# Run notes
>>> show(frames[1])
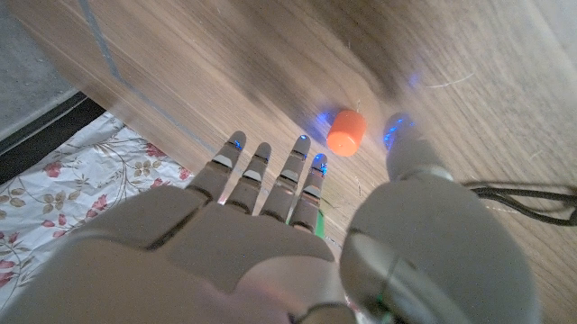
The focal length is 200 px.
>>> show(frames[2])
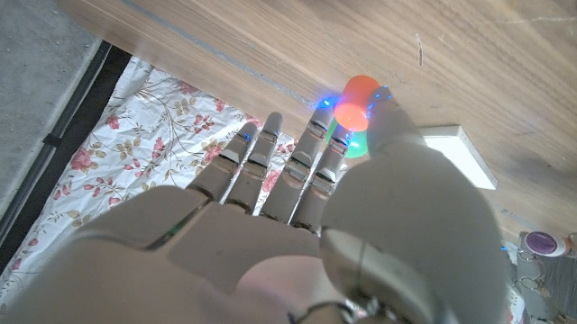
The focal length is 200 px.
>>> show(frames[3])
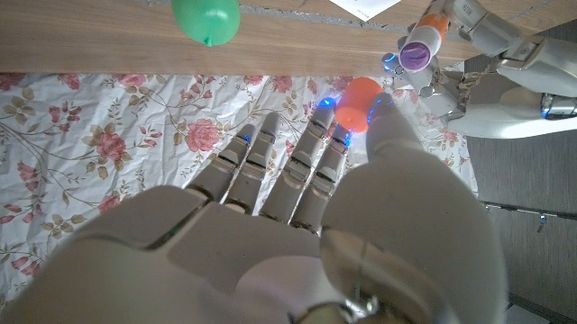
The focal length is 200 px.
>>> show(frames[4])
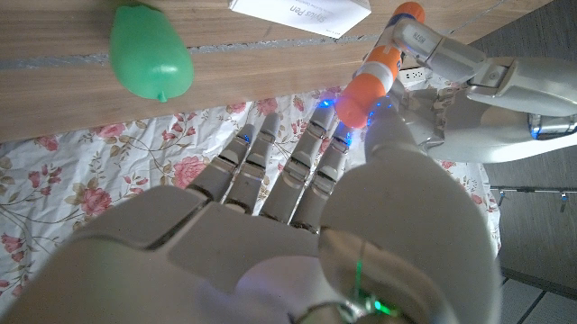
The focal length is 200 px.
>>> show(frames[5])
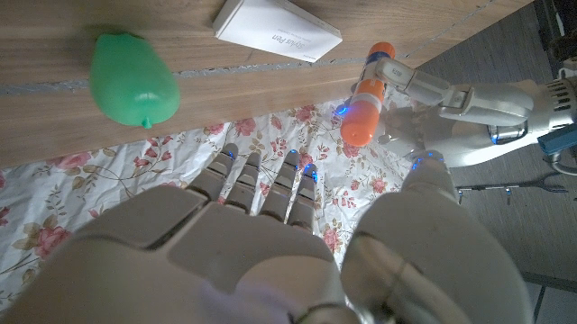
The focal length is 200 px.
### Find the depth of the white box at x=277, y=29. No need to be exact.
23 centimeters.

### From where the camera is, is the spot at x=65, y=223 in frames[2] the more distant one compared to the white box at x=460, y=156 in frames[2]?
Yes.

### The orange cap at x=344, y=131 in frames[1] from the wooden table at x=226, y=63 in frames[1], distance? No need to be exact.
13 centimeters.

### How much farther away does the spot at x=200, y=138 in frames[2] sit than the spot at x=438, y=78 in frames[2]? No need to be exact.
36 centimeters.

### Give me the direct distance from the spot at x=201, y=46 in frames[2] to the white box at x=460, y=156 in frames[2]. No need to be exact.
43 centimeters.

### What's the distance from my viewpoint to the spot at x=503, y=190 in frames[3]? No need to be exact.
156 centimeters.

